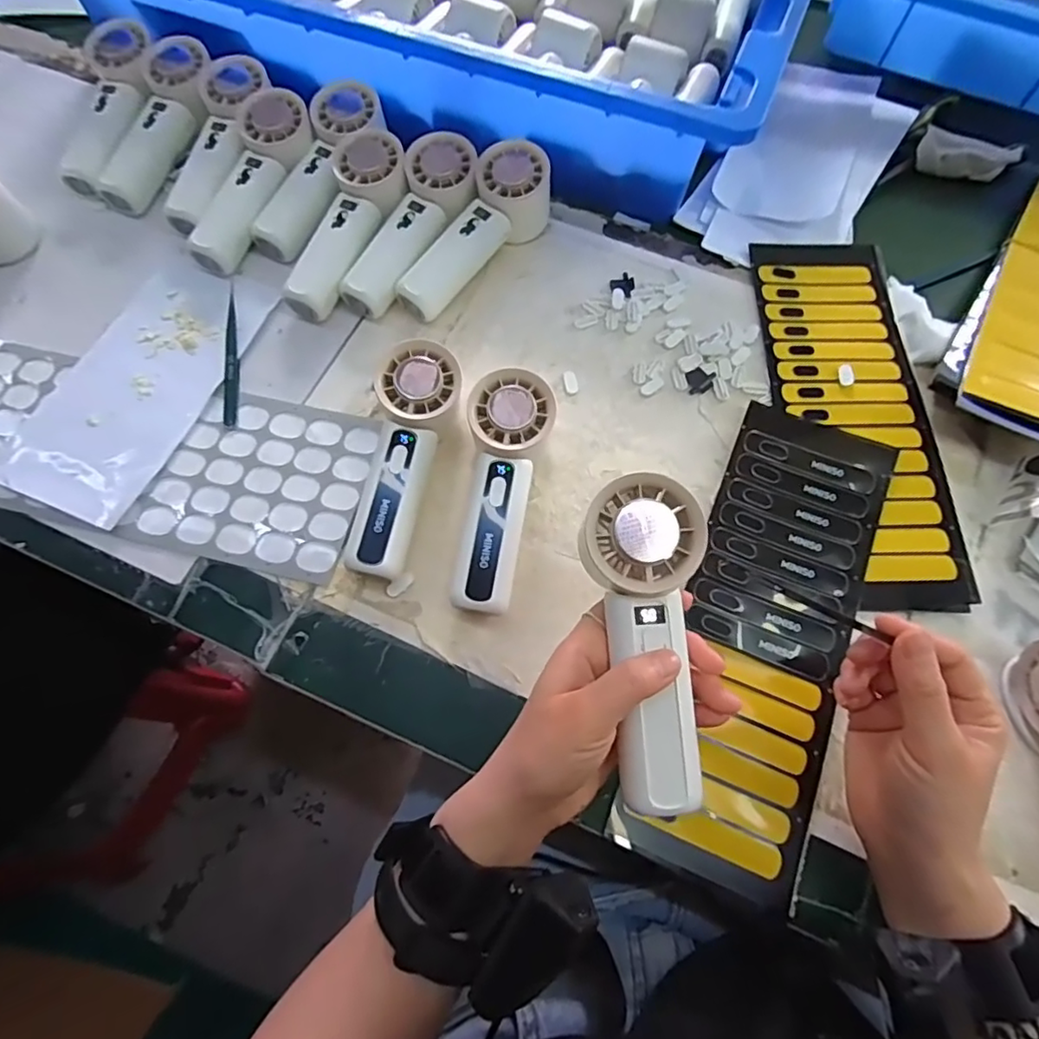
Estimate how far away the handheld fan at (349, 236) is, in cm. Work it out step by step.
Edges: (383, 131), (314, 322)
True span across the line of sight ≈ 16.1 cm
Apparent span = √((383 − 314)² + (322 − 131)²) = 203 px
Focal length ≈ 590 px
Distance = focal length × true span / apparent span = 590 × 16.1 / 203 = 46.8 cm
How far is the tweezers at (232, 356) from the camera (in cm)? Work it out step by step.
Edges: (233, 283), (229, 429)
True span across the line of sight ≈ 11.1 cm
Apparent span = √((233 − 229)² + (429 − 283)²) = 146 px
Distance = focal length × true span / apparent span = 590 × 11.1 / 146 = 44.9 cm
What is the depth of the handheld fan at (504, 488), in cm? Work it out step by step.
Edges: (515, 367), (493, 614)
True span across the line of sight ≈ 16.3 cm
Apparent span = √((515 − 493)² + (614 − 367)²) = 248 px
Distance = focal length × true span / apparent span = 590 × 16.3 / 248 = 38.8 cm
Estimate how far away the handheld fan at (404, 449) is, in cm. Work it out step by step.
Edges: (428, 340), (385, 580)
True span across the line of sight ≈ 15.9 cm
Apparent span = √((428 − 385)² + (580 − 340)²) = 244 px
Distance = focal length × true span / apparent span = 590 × 15.9 / 244 = 38.4 cm
